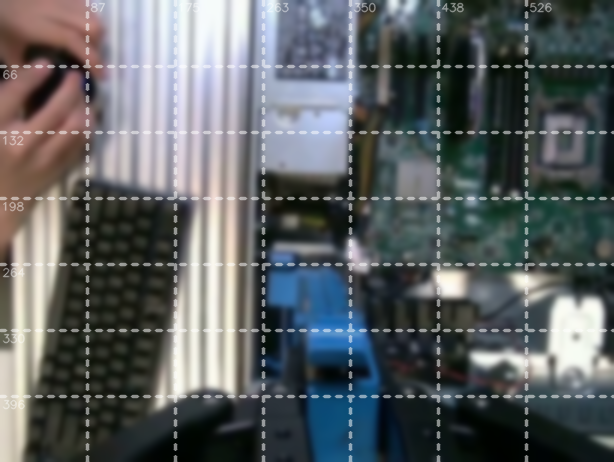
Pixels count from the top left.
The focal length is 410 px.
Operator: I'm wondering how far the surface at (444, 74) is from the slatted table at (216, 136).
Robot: 0.256 meters
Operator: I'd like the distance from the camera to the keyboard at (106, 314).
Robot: 0.430 meters
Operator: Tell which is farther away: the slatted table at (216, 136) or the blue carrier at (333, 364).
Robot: The slatted table
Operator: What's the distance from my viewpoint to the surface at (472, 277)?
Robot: 0.456 meters
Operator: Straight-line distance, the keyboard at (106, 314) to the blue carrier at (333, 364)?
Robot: 0.383 meters
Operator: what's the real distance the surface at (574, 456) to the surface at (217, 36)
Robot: 0.481 meters
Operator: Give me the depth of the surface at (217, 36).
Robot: 0.454 meters
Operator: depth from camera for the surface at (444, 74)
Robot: 0.435 meters
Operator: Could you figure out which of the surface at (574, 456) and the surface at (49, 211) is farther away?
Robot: The surface at (49, 211)
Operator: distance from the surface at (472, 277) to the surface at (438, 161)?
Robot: 0.135 meters
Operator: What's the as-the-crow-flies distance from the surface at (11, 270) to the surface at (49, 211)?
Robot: 0.097 meters
